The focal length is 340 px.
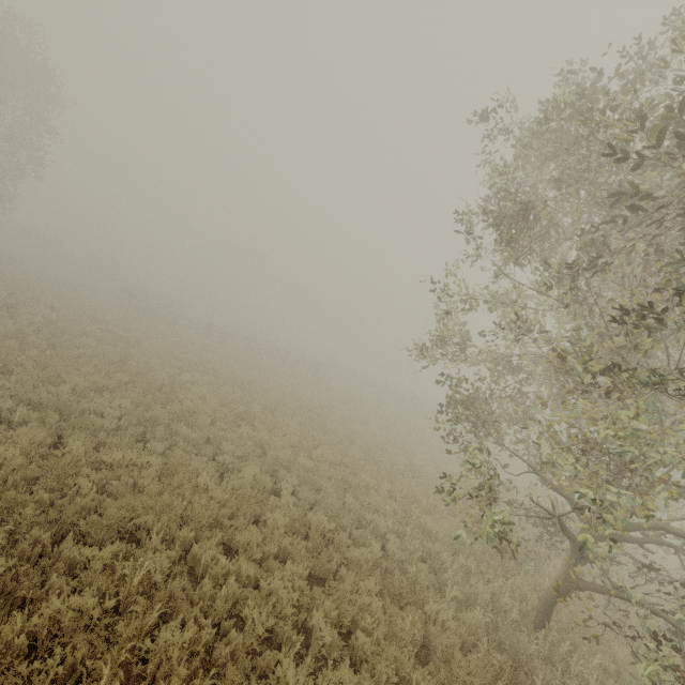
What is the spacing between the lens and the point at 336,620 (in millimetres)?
5523

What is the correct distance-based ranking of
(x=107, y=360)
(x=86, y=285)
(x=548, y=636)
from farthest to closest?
(x=86, y=285)
(x=107, y=360)
(x=548, y=636)

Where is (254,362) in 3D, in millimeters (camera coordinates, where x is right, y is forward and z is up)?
(-7058, 27375, -1583)

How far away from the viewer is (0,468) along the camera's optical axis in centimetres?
634

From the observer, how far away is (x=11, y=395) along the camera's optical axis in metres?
9.08

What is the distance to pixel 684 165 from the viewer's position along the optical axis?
414 centimetres

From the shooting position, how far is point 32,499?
5691mm

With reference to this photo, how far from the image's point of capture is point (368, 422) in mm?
20297

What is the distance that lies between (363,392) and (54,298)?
77.8ft

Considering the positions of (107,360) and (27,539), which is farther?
(107,360)

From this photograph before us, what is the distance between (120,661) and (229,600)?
1781 millimetres

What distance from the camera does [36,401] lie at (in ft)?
28.6

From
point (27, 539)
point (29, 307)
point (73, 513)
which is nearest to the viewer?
point (27, 539)

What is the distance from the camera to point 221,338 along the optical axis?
30406 mm

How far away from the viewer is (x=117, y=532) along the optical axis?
5645mm

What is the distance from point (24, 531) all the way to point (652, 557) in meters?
22.3

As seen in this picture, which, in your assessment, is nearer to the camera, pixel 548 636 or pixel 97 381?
pixel 548 636

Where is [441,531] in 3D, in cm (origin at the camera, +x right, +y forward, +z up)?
(265, 918, -506)

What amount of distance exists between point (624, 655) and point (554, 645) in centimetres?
143

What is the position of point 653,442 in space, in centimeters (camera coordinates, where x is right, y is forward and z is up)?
(371, 409, -120)
